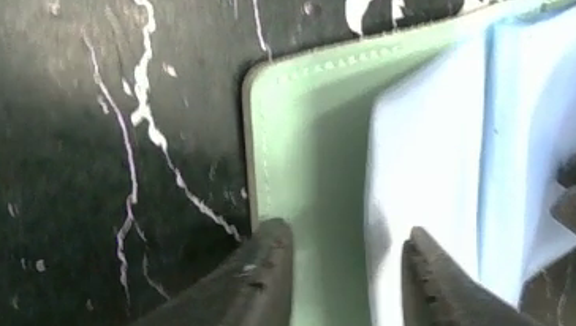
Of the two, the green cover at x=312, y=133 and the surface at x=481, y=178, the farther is the surface at x=481, y=178.
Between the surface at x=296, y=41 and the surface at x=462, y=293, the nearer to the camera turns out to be the surface at x=462, y=293.
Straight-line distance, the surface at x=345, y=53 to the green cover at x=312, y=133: nineteen millimetres.
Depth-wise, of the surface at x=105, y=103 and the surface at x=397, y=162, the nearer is the surface at x=105, y=103.
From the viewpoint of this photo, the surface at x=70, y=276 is one hundred twenty-six millimetres away.
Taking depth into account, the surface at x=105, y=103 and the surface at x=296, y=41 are forty-three millimetres apart.
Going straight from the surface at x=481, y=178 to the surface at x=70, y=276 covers one hundred sixteen millimetres.
